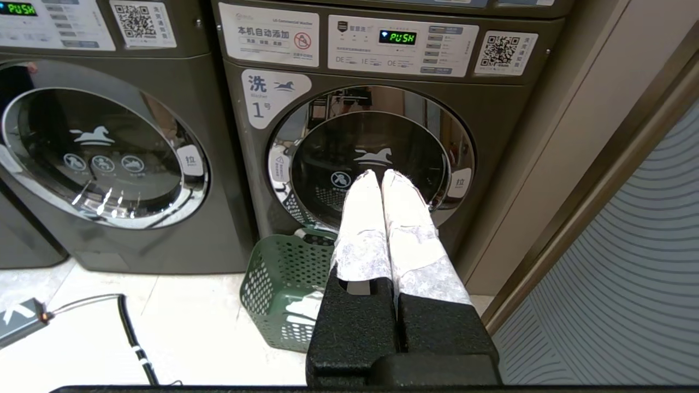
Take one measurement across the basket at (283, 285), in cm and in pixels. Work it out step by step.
Real size ≈ 36.3 cm
Endpoints: (267, 343), (297, 235)
Apparent size = √((297 − 267)² + (343 − 235)²) = 112 px
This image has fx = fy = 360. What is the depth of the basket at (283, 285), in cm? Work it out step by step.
Depth = focal length × real size / apparent size = 360 × 36.3 / 112 = 116.7 cm
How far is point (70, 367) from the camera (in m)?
1.088
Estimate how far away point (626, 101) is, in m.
0.748
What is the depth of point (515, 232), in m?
1.102
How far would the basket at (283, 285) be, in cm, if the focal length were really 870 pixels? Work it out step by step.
Depth = focal length × real size / apparent size = 870 × 36.3 / 112 = 282.0 cm
